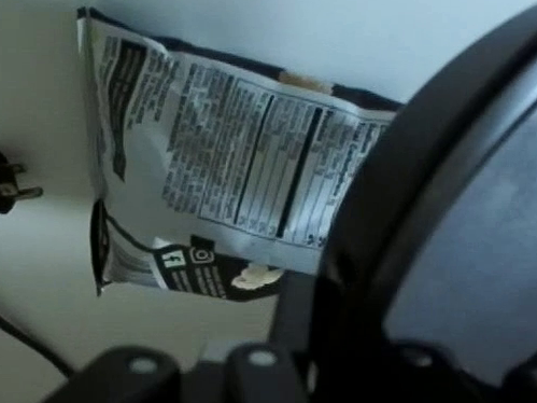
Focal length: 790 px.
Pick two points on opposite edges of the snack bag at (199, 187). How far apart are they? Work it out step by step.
True size ≈ 9.7 cm
Edges: (169, 290), (236, 64)
Apparent size = √((236 - 169)² + (290 - 64)²) = 236 px
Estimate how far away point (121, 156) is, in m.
0.313
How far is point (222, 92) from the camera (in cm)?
29.0
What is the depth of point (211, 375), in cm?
13.0
